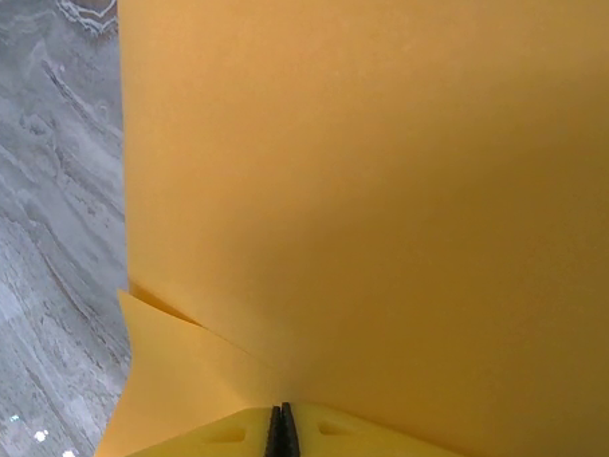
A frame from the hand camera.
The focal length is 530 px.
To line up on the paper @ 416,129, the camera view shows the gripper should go up.
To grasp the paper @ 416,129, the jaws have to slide right.
